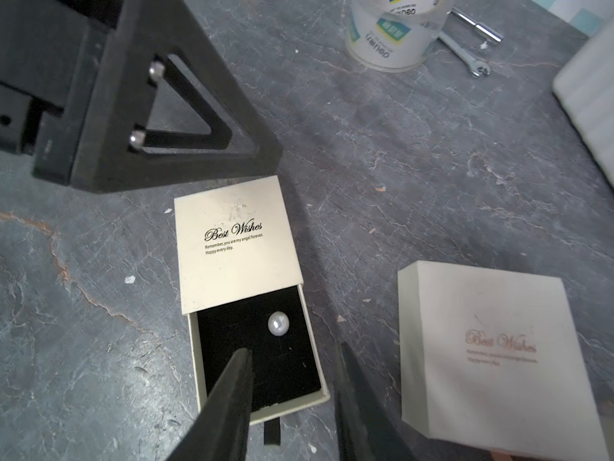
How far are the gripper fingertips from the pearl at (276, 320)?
Around 0.08 meters to the pearl at (276, 320).
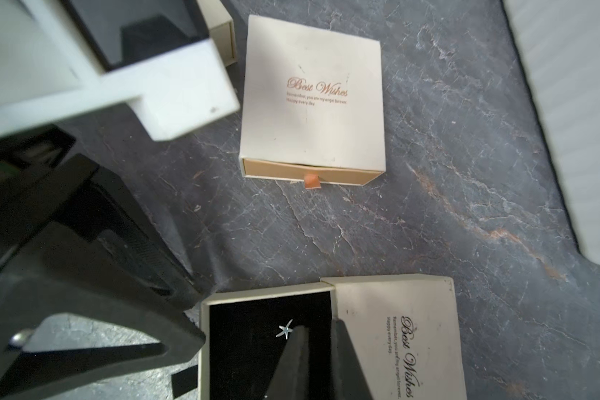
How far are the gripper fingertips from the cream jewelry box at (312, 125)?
Around 0.11 meters to the cream jewelry box at (312, 125).
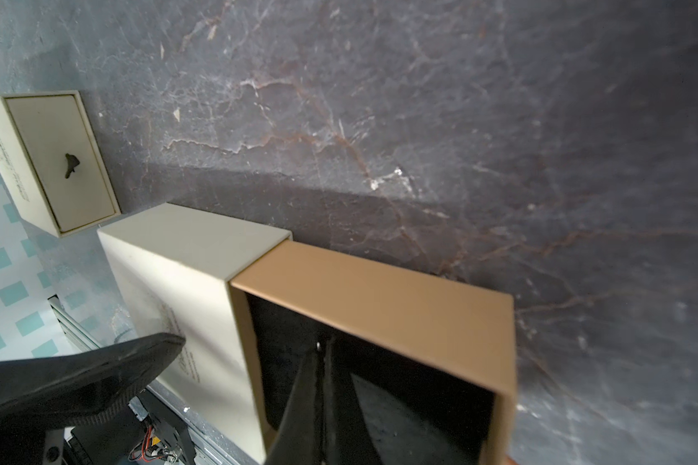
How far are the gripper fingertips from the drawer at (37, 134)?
Around 0.20 meters to the drawer at (37, 134).
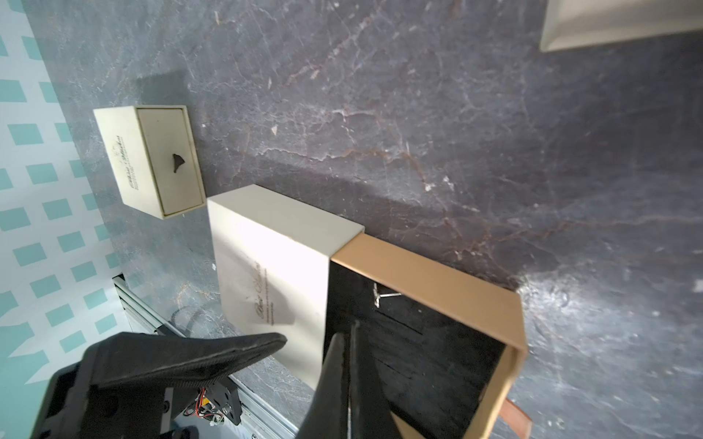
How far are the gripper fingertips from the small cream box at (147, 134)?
Around 0.19 meters to the small cream box at (147, 134).
